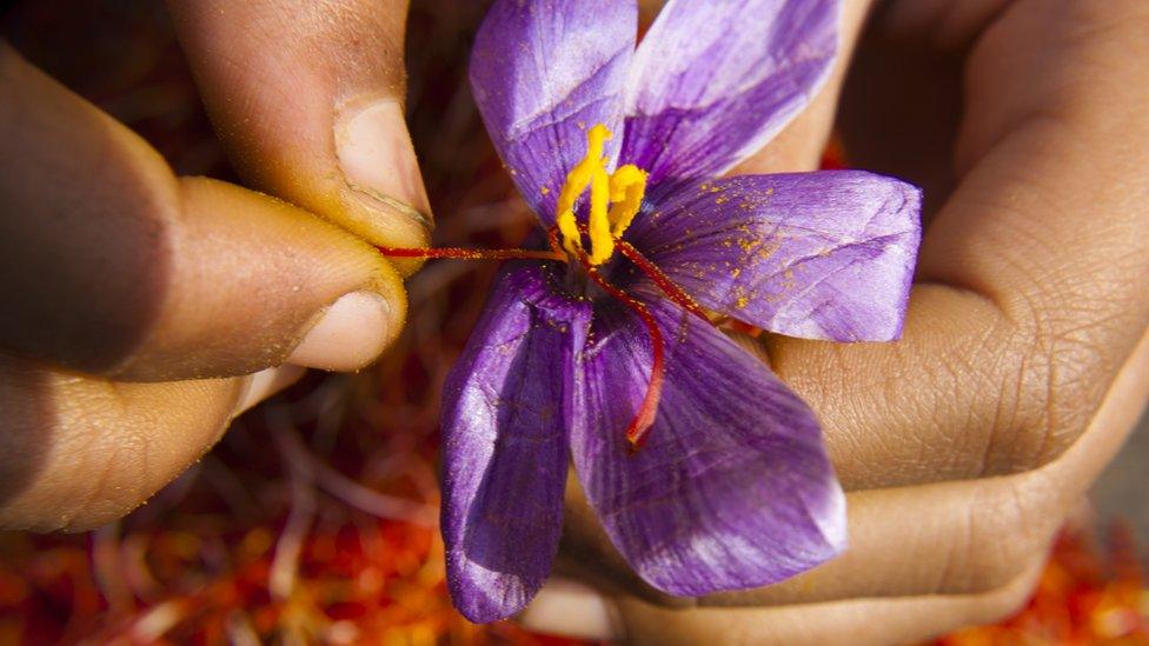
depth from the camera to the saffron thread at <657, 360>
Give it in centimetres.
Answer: 12.4
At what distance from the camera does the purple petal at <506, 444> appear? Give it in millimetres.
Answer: 125
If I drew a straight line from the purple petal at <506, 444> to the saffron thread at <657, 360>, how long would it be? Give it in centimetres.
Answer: 1.6
